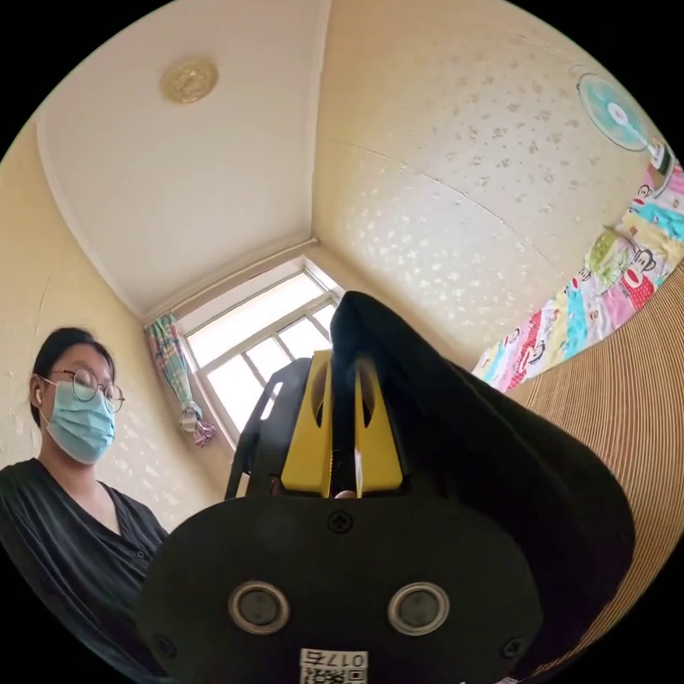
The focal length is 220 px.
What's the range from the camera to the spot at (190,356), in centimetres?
The depth is 246.3 centimetres.
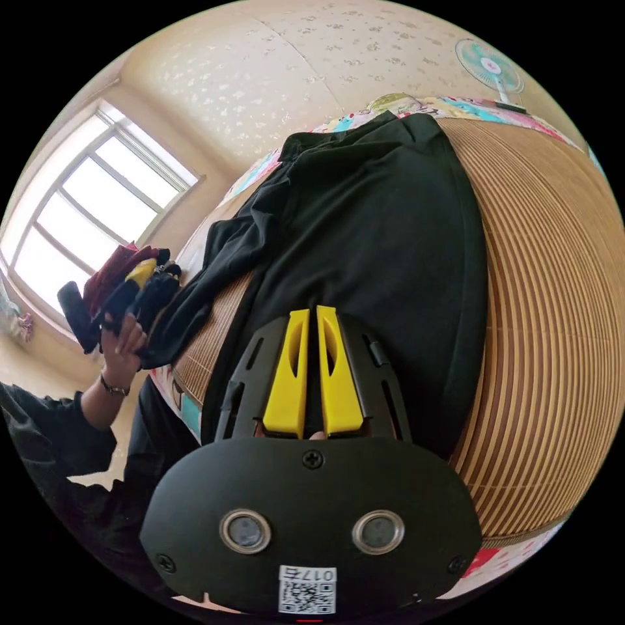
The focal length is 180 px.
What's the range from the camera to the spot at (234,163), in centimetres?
The depth is 166.3 centimetres.
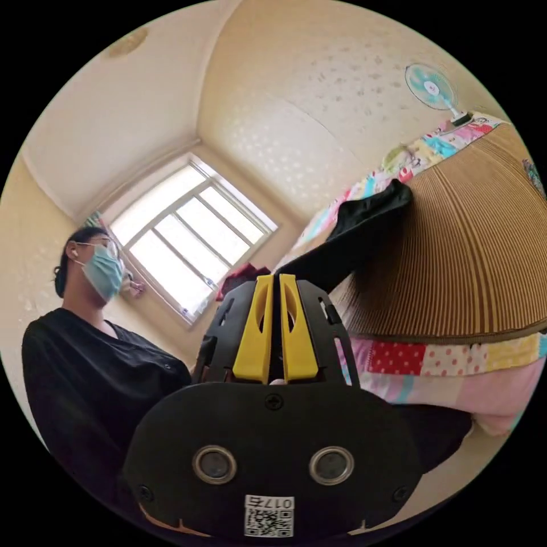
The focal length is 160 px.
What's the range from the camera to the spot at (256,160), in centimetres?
The depth is 238.3 centimetres.
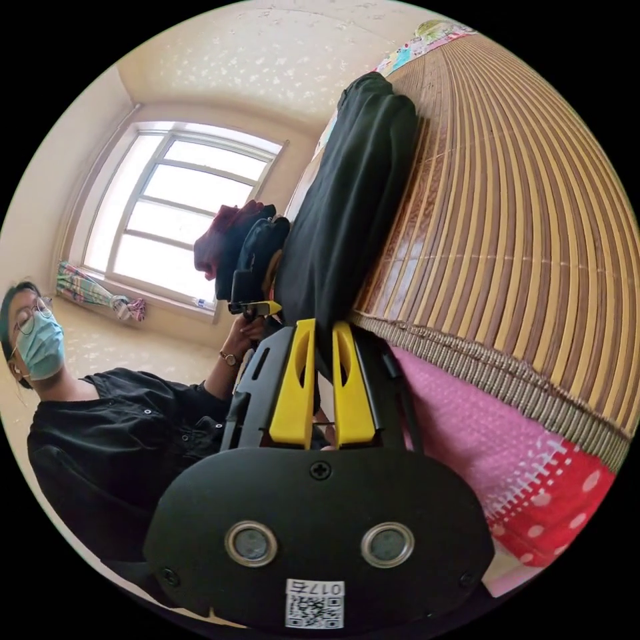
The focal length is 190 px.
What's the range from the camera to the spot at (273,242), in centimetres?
The depth is 68.5 centimetres.
